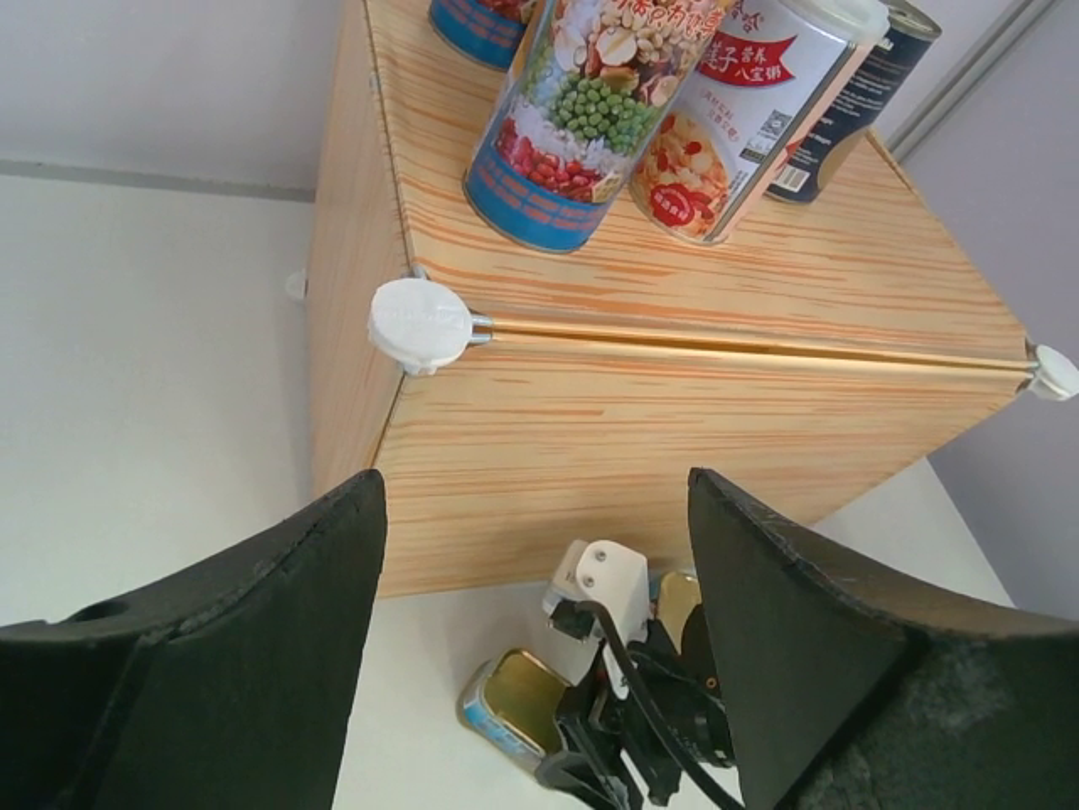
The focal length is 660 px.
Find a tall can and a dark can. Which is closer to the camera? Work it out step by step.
Tall can: at (585, 100), depth ≈ 23.4 cm
Dark can: at (484, 29), depth ≈ 34.8 cm
Depths: 23.4 < 34.8
Closer to the camera: tall can
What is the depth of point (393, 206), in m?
0.263
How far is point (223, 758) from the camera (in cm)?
7.3
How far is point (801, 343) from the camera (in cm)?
31.4
